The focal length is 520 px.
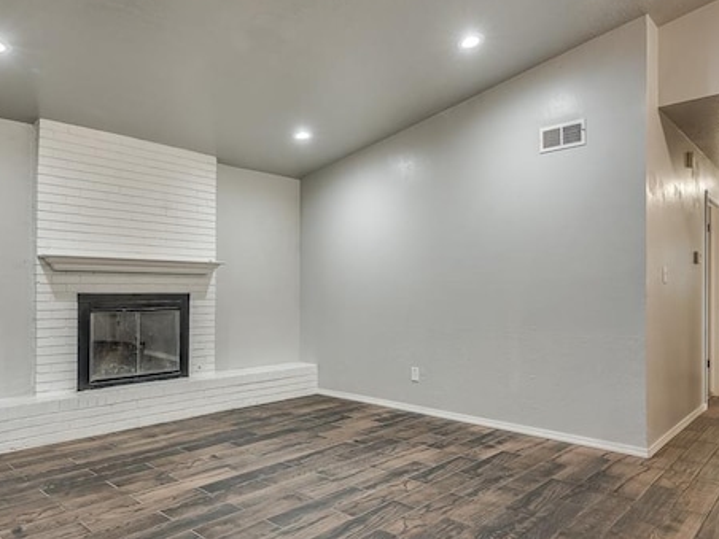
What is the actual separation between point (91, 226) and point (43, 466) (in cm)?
201

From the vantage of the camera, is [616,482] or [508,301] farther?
[508,301]

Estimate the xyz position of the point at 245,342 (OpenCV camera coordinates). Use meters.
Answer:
(-1.28, 0.82, 5.79)

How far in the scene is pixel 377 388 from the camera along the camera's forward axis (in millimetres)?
5426

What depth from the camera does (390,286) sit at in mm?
5328

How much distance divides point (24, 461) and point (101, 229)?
1968 millimetres

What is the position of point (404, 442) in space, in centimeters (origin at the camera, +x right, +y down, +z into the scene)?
(35, 135, 402)

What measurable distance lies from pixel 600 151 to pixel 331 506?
310 cm

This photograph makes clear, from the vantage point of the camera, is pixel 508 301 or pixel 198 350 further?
pixel 198 350

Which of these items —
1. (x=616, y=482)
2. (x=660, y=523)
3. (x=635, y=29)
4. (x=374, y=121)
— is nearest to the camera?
(x=660, y=523)

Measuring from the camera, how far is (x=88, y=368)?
4.32m

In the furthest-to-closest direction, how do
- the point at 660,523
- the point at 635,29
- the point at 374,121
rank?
1. the point at 374,121
2. the point at 635,29
3. the point at 660,523

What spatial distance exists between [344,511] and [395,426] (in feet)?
5.91

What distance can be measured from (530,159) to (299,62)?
1.98 metres

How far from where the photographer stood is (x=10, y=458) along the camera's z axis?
3.60m

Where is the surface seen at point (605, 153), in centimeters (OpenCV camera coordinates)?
(179, -84, 391)

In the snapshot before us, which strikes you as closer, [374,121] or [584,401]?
[584,401]

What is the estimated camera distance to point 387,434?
4.26m

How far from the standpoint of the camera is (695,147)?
194 inches

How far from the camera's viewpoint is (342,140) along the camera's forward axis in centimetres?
536

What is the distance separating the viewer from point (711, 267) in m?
5.64

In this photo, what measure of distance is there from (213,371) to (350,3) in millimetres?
3731

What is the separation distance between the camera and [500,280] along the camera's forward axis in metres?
4.47
